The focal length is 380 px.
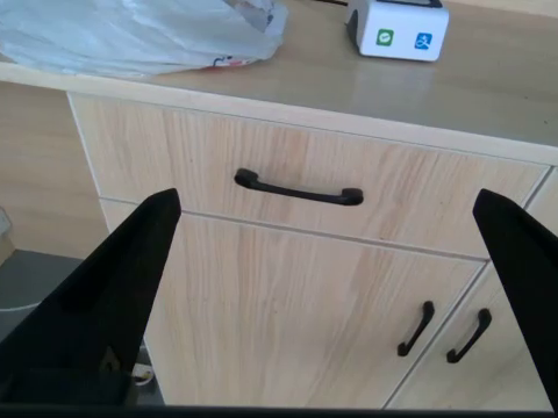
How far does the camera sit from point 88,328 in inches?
3.07

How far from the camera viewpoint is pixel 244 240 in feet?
1.453

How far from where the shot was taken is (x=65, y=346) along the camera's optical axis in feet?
0.238

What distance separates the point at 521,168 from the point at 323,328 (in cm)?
33.1

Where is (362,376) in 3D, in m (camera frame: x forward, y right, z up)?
(0.618, 0.138, -0.275)

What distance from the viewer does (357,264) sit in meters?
0.440

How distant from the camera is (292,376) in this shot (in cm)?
64.8

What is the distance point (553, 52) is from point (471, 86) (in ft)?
0.746

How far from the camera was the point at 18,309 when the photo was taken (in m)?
1.261

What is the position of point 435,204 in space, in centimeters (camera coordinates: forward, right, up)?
(35.9, 15.0, 0.4)

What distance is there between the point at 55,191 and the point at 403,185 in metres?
1.128

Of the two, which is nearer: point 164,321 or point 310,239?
point 310,239

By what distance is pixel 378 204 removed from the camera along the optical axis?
37.3cm

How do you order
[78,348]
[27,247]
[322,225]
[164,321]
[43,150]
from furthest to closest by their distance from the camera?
[27,247], [43,150], [164,321], [322,225], [78,348]

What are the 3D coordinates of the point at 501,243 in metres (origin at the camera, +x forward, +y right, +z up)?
(0.112, 0.067, -0.010)

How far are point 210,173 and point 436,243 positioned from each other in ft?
0.792

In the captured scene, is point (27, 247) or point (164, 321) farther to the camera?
point (27, 247)

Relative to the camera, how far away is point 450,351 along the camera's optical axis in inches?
20.91

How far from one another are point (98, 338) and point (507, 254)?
10.8 centimetres

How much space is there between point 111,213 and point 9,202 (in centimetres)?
102.8

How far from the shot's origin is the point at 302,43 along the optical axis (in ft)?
1.442

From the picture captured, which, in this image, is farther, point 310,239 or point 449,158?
point 310,239

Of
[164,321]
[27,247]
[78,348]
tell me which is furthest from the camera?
[27,247]
